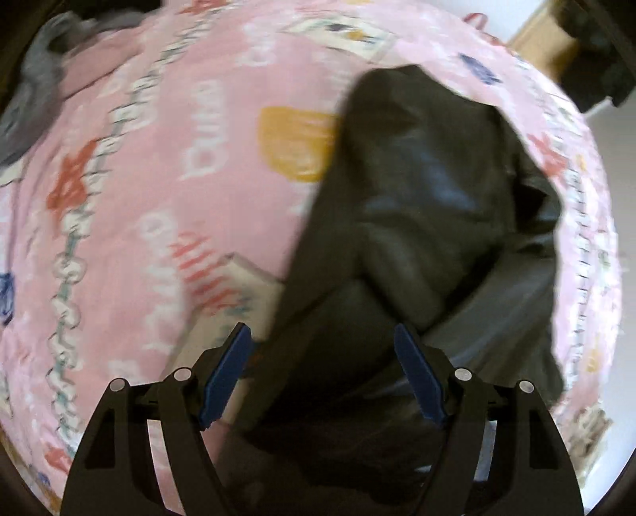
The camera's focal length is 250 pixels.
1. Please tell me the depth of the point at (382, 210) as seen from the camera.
Roughly 0.257 m from the viewpoint.
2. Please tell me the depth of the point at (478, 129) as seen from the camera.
Roughly 0.292 m from the viewpoint.
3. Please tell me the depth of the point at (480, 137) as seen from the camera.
Roughly 0.289 m from the viewpoint.
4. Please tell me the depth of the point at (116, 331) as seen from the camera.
Roughly 0.216 m from the viewpoint.
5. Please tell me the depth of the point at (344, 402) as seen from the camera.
Roughly 0.220 m from the viewpoint.
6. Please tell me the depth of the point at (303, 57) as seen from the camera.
Roughly 0.290 m from the viewpoint.
